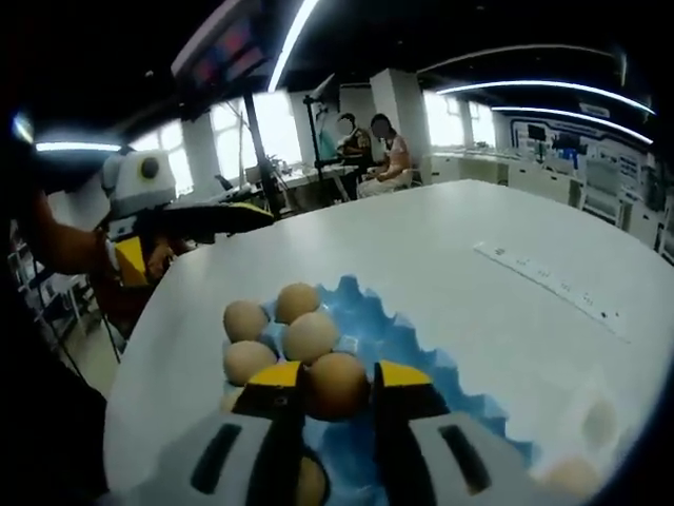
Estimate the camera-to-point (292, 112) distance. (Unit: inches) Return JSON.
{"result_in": 136.7}
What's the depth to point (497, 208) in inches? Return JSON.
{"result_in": 17.7}
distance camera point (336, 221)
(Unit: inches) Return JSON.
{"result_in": 20.1}
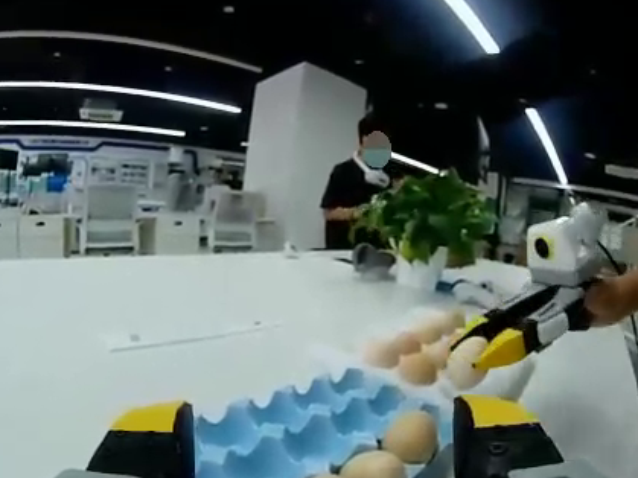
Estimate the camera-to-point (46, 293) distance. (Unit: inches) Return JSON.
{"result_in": 17.7}
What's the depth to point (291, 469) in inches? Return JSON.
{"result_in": 6.9}
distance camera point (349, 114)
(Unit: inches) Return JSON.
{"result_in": 144.7}
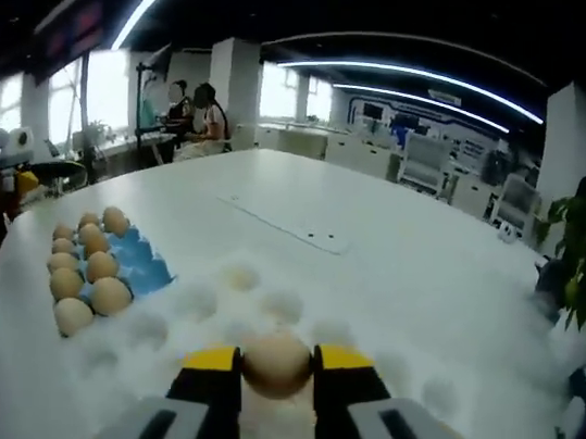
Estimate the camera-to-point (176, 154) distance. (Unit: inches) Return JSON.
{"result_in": 79.7}
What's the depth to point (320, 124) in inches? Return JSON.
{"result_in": 227.7}
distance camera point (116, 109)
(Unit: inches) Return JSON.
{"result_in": 109.1}
